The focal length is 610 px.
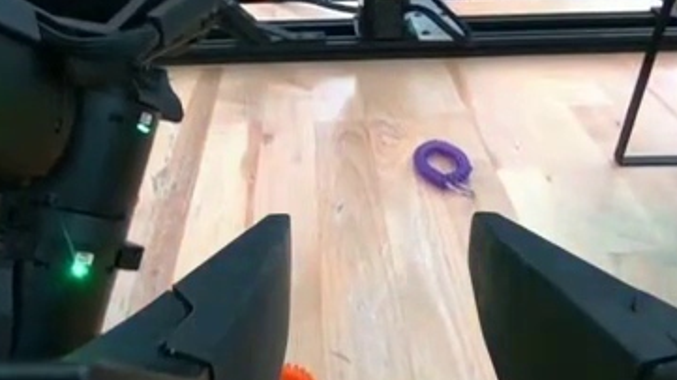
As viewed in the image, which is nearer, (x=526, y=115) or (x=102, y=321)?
(x=102, y=321)

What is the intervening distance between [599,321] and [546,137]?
0.475m

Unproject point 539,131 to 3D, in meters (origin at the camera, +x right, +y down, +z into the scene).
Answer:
(0.171, -0.050, 0.522)

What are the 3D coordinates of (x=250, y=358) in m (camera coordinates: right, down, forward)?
(-0.011, 0.020, 0.074)

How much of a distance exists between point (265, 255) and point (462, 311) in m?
0.295

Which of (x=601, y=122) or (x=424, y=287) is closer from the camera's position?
(x=424, y=287)

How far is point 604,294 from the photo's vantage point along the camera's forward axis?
7.5cm

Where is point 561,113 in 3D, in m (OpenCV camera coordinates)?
(0.200, -0.070, 0.549)

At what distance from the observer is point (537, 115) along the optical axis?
0.546m

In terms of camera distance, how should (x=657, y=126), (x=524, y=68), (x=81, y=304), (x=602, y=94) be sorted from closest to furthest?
(x=81, y=304), (x=657, y=126), (x=602, y=94), (x=524, y=68)

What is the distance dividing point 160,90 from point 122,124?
30mm

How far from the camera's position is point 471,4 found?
758 millimetres

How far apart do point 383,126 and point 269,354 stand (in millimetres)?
455

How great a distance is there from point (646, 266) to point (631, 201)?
6.8cm

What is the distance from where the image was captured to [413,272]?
1.272ft

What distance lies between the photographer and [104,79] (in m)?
0.217

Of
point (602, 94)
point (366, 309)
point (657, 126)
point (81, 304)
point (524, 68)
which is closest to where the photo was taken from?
point (81, 304)

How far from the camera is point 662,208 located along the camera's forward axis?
17.33 inches

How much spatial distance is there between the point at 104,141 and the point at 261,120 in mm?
317

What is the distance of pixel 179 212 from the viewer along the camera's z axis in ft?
1.424

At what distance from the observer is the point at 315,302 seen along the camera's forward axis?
36.9 centimetres

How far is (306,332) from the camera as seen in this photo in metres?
0.351
